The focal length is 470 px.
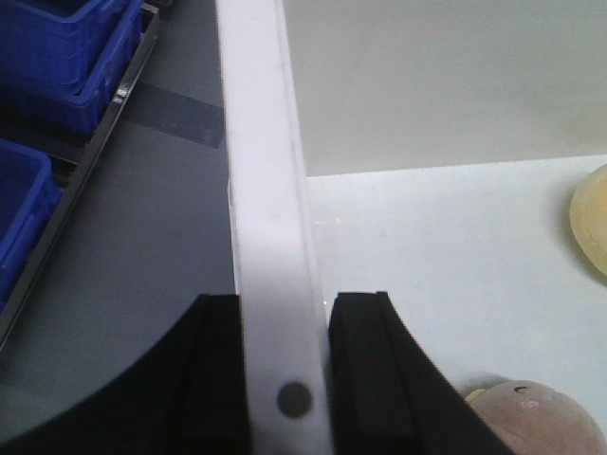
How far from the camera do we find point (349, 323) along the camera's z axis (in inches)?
3.63

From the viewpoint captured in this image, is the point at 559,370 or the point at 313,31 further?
the point at 559,370

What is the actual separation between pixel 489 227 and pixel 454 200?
0.099 ft

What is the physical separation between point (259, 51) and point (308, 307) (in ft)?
0.21

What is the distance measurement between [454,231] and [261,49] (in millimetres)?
249

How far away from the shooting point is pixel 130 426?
6.5 centimetres

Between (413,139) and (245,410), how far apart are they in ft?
0.85

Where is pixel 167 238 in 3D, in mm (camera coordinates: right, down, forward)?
(-327, 82, 1234)

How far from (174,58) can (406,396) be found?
1494 mm

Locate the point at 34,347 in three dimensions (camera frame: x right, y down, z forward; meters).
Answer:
(-0.578, 0.316, 1.067)

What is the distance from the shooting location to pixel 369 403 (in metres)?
0.07

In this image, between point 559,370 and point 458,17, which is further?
point 559,370

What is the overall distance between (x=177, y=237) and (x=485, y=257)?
1018 millimetres

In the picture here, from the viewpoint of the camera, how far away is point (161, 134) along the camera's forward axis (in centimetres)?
135.5

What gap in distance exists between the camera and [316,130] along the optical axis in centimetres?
31.1

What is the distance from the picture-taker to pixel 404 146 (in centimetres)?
31.9

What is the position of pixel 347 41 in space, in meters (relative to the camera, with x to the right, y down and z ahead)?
(0.027, -0.082, 0.232)

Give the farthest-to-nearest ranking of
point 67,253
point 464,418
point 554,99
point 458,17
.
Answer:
point 67,253 > point 554,99 > point 458,17 > point 464,418

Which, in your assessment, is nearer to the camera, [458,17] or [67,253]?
[458,17]

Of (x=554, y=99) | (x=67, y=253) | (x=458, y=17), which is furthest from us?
(x=67, y=253)

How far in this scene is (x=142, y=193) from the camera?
126.5cm

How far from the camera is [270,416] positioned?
76 millimetres

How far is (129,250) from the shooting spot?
119.2 cm
